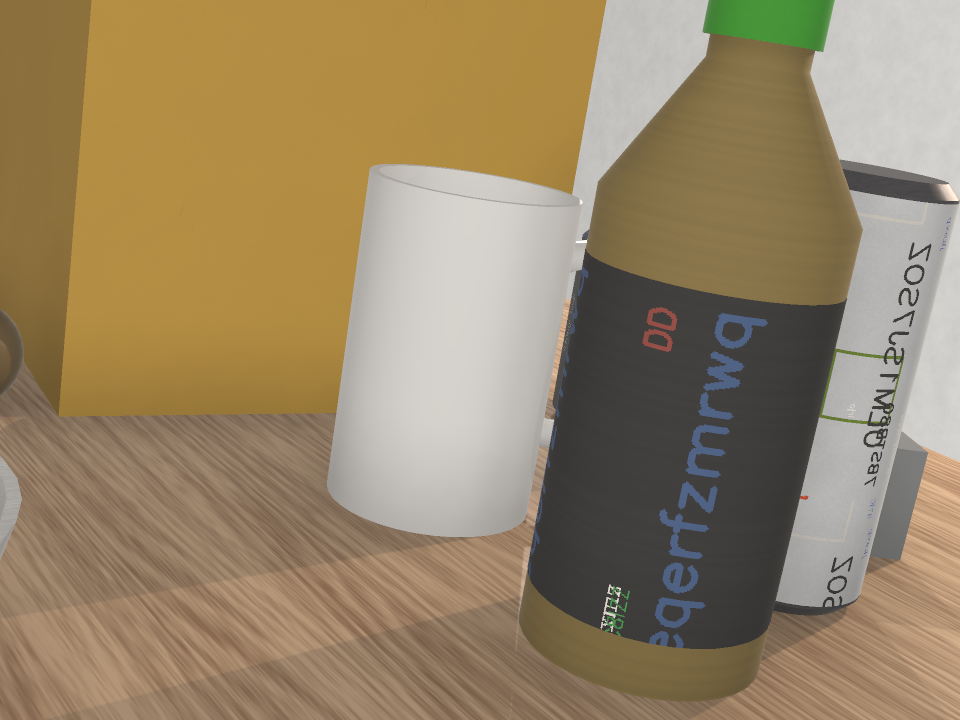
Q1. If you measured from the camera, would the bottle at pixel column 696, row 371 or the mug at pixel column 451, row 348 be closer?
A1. Going with the bottle.

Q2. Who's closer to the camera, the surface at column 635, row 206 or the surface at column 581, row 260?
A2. The surface at column 635, row 206, I think.

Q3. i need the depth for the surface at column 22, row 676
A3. 29.3 centimetres.

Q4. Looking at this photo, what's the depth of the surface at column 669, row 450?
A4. Around 31.3 centimetres.

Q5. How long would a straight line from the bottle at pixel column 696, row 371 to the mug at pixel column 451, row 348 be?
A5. Just about 10.5 centimetres.

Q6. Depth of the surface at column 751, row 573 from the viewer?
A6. About 32.6 centimetres.

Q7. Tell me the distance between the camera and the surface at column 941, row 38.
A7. Approximately 356.7 centimetres.

